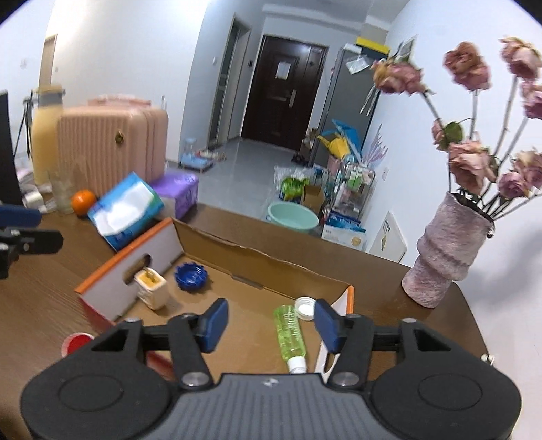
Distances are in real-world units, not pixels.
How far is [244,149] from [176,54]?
2.13 meters

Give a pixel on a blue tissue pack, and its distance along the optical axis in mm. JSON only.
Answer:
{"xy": [126, 211], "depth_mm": 417}

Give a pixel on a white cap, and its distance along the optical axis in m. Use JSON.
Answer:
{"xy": [305, 306], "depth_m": 0.389}

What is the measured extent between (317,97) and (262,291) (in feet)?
14.69

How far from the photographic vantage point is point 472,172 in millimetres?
240

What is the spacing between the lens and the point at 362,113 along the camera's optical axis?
2593 millimetres

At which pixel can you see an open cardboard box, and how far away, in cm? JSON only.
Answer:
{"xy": [236, 249], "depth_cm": 41.4}

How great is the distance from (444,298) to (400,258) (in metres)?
0.59

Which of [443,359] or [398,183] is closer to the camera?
[443,359]

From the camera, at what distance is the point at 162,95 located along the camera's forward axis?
2.43 metres

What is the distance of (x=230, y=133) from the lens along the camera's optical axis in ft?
14.23

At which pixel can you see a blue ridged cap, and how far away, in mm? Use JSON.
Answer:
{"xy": [189, 276], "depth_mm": 388}

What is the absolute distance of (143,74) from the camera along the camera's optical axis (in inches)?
91.64

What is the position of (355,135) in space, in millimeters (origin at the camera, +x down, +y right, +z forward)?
(-861, 838, 2377)

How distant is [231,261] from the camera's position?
1.398 ft

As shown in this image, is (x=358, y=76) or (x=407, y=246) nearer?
(x=407, y=246)

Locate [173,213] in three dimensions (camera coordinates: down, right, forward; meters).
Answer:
(-0.018, -0.211, 0.527)

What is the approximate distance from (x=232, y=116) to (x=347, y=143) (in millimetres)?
2332

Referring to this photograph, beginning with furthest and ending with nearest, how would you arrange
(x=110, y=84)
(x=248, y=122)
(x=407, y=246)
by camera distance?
(x=248, y=122), (x=110, y=84), (x=407, y=246)

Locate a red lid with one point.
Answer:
(77,341)

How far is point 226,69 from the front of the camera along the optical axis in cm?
328.1

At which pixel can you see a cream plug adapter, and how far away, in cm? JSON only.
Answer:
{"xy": [152, 287], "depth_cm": 31.1}

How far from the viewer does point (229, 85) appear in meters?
3.61
